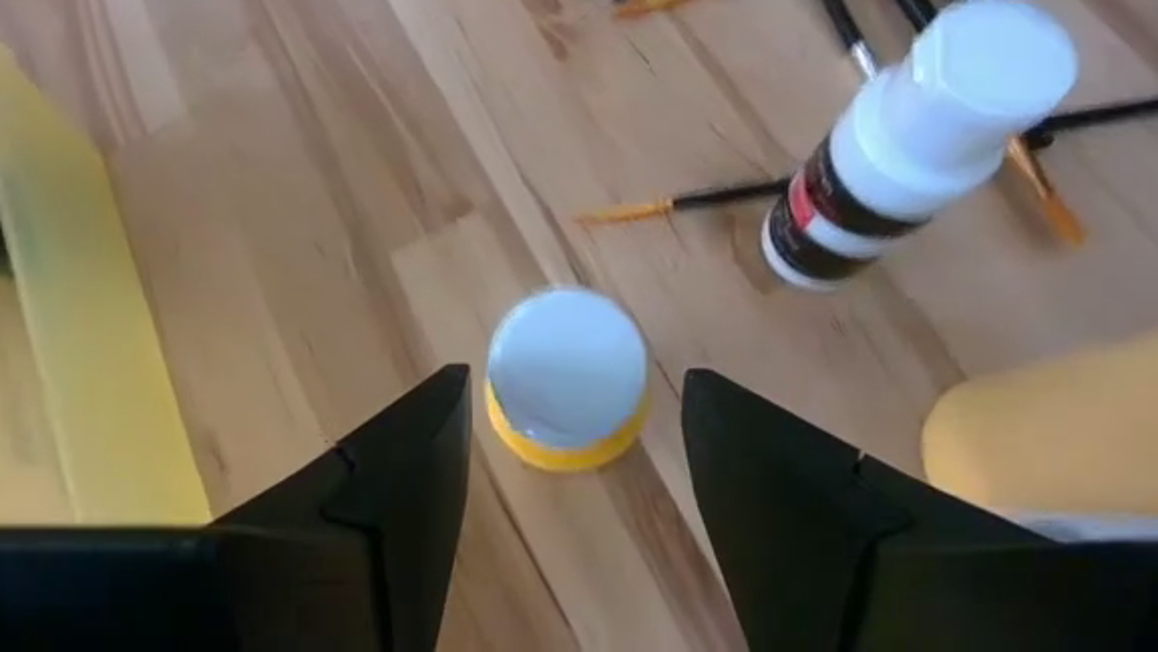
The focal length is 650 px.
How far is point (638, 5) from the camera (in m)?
0.245
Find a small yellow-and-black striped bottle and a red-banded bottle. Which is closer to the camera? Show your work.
Small yellow-and-black striped bottle: at (565, 381), depth ≈ 10.8 cm
Red-banded bottle: at (903, 151), depth ≈ 13.6 cm
Depths: 10.8 < 13.6
Answer: small yellow-and-black striped bottle
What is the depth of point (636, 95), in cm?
23.6
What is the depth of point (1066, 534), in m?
0.144
